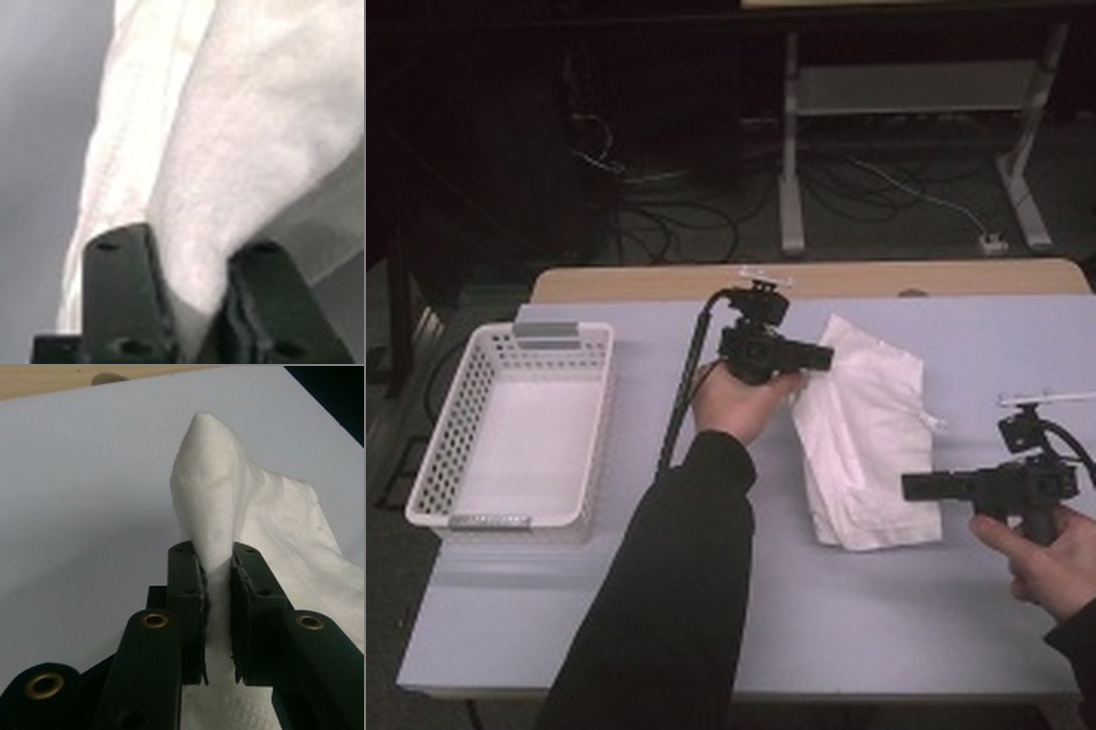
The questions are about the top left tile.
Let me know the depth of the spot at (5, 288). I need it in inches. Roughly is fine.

Roughly 11in from the viewpoint.

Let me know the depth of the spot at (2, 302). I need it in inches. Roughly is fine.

Roughly 11in from the viewpoint.

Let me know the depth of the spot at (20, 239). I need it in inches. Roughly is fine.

Roughly 12in from the viewpoint.

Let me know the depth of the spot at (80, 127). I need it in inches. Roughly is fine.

Roughly 12in from the viewpoint.

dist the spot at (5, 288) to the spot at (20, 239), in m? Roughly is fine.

My estimate is 0.02m.

